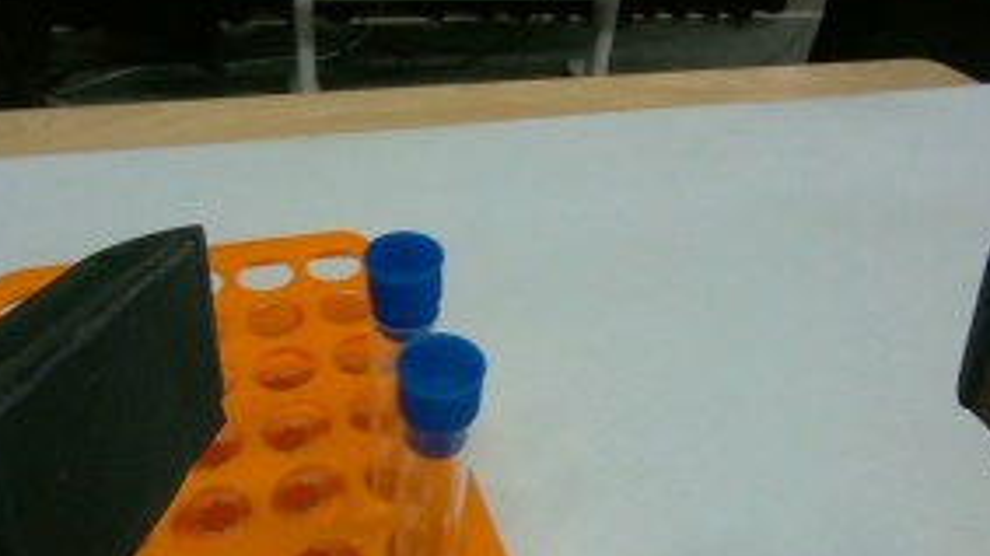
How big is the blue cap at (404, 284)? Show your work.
True span ≈ 2.0 cm
Edge pixels: (404, 232), (404, 326)
Span in the image = 326 - 232 = 94 px
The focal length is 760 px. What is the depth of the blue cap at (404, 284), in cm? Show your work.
Distance from the camera = focal length * true span / span in the image = 760 * 2.0 / 94 = 16.2 cm
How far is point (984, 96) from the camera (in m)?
0.605
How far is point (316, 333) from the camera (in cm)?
23.2
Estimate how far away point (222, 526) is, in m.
0.180
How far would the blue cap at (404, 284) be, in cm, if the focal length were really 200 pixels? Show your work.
Distance from the camera = focal length * true span / span in the image = 200 * 2.0 / 94 = 4.3 cm
